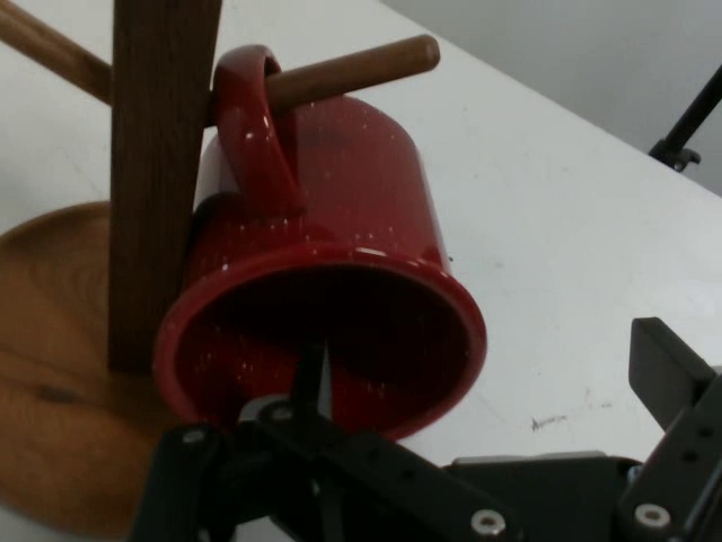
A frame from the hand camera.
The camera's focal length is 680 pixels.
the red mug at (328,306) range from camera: 271mm
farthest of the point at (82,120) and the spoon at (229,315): spoon not found
